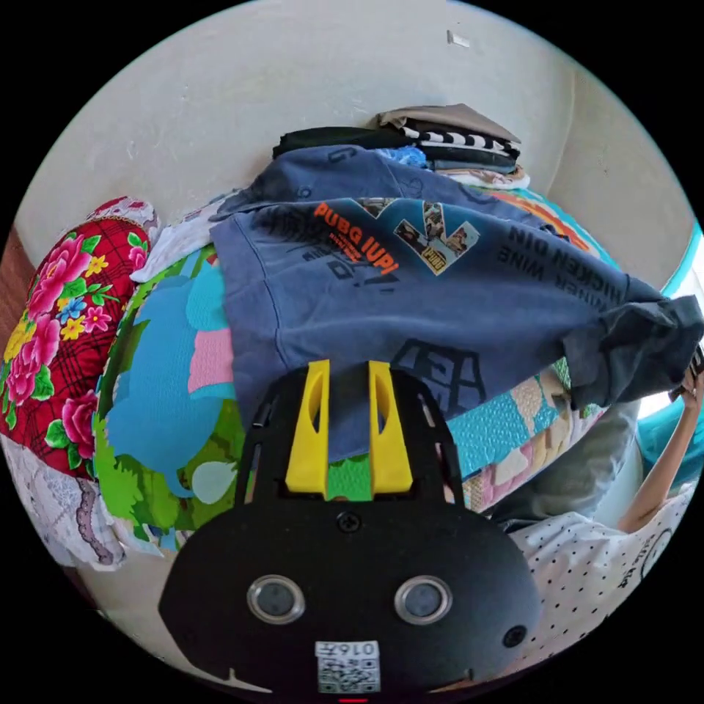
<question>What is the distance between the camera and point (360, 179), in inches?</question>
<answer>Depth: 15.2 in.</answer>
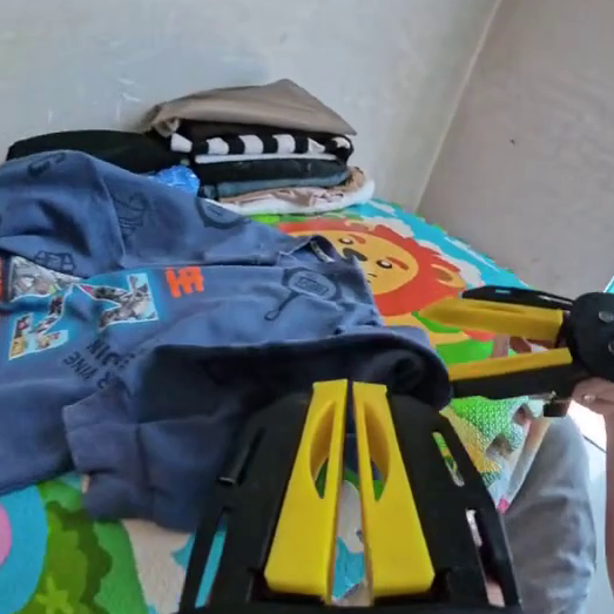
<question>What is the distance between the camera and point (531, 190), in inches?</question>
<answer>Depth: 61.5 in.</answer>
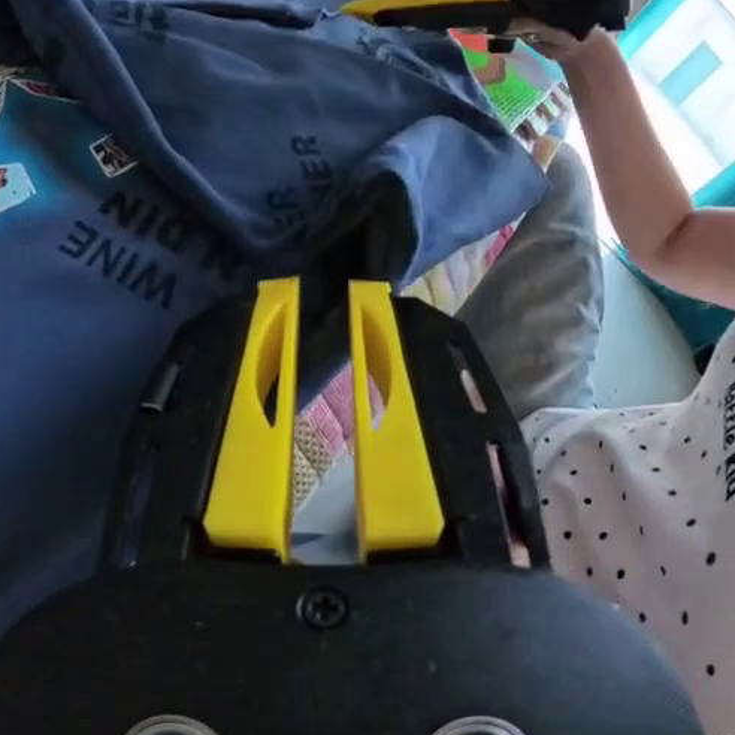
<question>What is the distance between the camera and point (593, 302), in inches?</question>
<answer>Depth: 22.3 in.</answer>
